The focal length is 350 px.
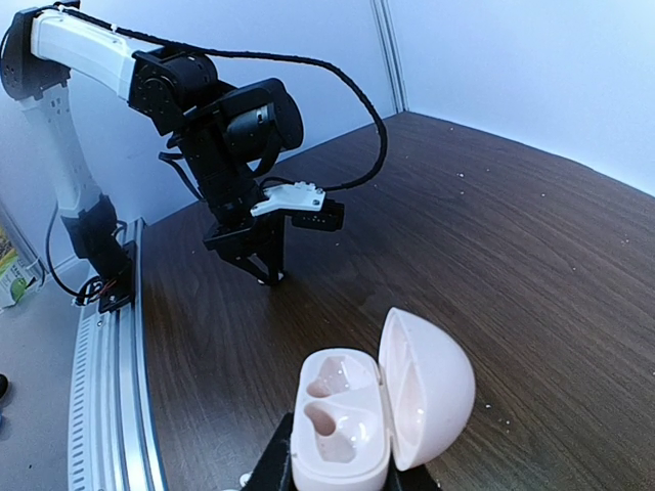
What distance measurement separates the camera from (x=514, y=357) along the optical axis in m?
0.265

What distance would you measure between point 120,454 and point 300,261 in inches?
12.54

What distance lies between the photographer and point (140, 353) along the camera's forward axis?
374 mm

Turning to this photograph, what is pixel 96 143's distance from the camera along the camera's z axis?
23.46 inches

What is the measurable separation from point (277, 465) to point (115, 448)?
328 millimetres

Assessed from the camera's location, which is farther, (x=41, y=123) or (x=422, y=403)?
(x=41, y=123)

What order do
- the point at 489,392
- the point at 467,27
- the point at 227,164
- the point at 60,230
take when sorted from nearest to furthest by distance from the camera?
the point at 489,392
the point at 227,164
the point at 467,27
the point at 60,230

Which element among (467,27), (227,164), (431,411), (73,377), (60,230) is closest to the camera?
(431,411)

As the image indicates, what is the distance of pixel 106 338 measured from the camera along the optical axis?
0.408 metres

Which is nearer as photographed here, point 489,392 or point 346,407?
point 346,407

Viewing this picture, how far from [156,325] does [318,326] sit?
227mm

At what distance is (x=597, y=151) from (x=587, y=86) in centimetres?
11.1

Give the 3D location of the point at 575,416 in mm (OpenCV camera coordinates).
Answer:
(191, 137, 203)

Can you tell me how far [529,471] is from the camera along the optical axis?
0.185 m

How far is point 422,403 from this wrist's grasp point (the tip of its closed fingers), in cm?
3.9

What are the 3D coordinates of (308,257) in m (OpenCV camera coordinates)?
(-0.031, 0.018, 0.451)

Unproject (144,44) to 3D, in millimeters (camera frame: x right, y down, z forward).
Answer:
(-185, -196, 269)

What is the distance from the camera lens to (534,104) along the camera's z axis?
52.4 centimetres

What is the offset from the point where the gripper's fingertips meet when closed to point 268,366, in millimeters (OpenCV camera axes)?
(-65, 67, 232)

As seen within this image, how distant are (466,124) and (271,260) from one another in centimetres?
57.9

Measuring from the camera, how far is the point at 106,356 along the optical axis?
0.379 metres

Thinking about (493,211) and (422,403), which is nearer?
(422,403)

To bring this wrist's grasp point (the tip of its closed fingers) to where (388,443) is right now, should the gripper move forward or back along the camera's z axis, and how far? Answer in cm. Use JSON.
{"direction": "back", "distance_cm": 2.6}

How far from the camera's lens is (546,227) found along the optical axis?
38.1 centimetres

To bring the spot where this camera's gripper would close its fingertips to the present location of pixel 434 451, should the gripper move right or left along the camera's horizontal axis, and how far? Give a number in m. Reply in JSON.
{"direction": "right", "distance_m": 0.020}

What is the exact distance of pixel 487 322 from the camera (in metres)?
0.302

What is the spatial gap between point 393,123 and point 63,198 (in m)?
0.700
